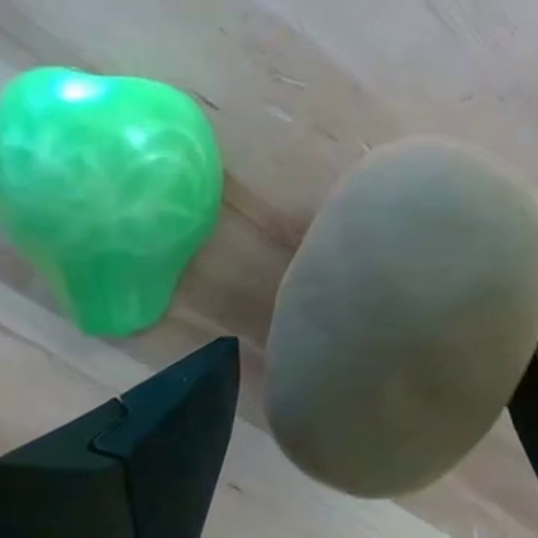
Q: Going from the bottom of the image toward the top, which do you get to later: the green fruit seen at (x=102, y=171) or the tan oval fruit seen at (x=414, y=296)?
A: the green fruit
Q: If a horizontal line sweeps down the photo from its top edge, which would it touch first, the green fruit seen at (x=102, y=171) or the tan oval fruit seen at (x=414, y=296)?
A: the green fruit
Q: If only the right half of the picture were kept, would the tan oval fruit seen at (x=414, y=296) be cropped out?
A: no
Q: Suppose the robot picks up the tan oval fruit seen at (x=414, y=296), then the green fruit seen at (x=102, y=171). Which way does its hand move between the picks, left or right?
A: left
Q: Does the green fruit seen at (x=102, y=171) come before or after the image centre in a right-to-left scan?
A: after
